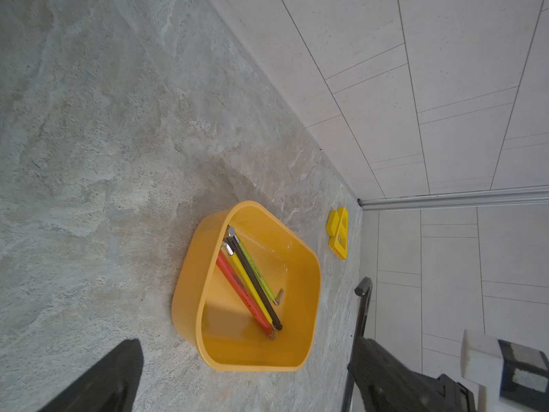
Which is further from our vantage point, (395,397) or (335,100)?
(335,100)

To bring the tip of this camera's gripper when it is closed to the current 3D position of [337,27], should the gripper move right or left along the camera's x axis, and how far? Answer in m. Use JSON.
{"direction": "right", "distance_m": 0.099}

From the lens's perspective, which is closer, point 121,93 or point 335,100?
point 121,93

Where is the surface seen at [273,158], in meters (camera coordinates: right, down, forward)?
(-0.004, -0.078, 0.419)

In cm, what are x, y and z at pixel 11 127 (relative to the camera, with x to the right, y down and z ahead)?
(-18.5, -5.2, 14.4)

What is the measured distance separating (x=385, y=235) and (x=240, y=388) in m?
0.70

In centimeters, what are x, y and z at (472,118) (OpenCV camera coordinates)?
(37.6, -15.6, 49.6)

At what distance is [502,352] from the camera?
0.22 metres

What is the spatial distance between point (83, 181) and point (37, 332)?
0.365 ft

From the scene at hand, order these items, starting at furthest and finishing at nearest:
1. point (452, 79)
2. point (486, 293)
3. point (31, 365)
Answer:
point (486, 293) → point (452, 79) → point (31, 365)

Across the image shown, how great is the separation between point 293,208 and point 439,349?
2.002ft

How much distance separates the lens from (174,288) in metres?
0.24

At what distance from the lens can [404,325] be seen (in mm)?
744

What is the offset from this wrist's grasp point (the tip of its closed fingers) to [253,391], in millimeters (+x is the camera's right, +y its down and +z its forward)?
(-23, 209, 243)

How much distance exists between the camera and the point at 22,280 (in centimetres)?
14.2

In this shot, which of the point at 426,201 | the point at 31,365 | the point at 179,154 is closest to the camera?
the point at 31,365

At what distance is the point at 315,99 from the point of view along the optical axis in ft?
1.59

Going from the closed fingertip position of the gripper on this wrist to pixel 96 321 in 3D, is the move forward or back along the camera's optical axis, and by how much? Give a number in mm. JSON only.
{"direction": "forward", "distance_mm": 84}

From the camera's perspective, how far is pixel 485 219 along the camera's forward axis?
2.420 feet

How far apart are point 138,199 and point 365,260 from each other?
803mm

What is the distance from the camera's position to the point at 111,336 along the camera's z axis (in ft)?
0.60

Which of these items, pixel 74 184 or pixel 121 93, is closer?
pixel 74 184

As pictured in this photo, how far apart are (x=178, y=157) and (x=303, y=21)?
0.27 meters

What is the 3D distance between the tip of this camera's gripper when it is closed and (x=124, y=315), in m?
0.17

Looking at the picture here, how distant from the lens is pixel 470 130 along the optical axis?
52.5 centimetres

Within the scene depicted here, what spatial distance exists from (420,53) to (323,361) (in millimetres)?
592

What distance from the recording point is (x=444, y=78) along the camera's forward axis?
42.2 cm
